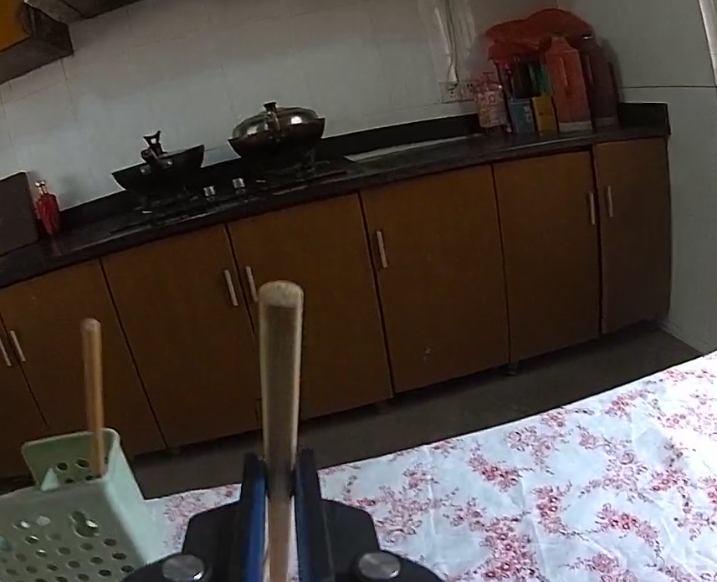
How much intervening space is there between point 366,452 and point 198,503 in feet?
3.480

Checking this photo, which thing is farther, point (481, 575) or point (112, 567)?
point (481, 575)

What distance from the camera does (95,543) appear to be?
10.34 inches

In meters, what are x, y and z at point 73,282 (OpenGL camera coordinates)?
(-0.788, 0.038, -1.277)

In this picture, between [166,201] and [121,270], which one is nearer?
[121,270]

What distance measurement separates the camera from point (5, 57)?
1265 mm

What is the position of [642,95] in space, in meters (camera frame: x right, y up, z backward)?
(1.058, 0.725, -1.580)

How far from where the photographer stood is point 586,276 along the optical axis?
5.226 feet

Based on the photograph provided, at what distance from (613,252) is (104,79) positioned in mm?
1890

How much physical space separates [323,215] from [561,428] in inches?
40.32

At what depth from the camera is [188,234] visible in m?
1.317

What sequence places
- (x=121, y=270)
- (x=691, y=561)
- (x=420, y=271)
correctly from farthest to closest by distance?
(x=420, y=271) > (x=121, y=270) > (x=691, y=561)

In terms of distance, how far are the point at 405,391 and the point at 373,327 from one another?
252 mm

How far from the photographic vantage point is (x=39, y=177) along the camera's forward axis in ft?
5.454

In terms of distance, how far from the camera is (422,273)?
4.865 ft

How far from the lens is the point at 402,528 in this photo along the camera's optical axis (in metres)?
0.368

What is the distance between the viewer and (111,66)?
63.68 inches

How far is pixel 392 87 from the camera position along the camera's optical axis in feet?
6.074

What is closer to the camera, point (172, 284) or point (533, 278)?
point (172, 284)

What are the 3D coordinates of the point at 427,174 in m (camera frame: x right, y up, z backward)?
(0.197, 0.324, -1.402)

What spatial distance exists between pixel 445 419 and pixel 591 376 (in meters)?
0.535

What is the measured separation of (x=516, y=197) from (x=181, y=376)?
44.17 inches

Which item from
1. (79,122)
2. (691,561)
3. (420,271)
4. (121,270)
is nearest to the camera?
(691,561)
